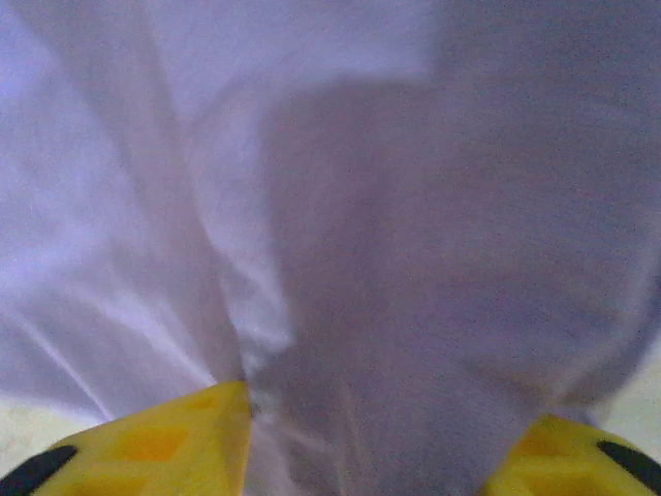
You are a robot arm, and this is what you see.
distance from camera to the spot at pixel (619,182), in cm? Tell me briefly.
The spot at pixel (619,182) lies at roughly 7 cm from the camera.
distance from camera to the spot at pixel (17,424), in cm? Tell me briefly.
The spot at pixel (17,424) lies at roughly 18 cm from the camera.
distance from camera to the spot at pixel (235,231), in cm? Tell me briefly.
The spot at pixel (235,231) lies at roughly 10 cm from the camera.
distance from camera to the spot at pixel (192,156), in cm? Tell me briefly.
The spot at pixel (192,156) lies at roughly 10 cm from the camera.
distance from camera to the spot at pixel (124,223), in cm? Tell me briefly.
The spot at pixel (124,223) lies at roughly 11 cm from the camera.
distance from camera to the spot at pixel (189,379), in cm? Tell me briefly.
The spot at pixel (189,379) lies at roughly 12 cm from the camera.
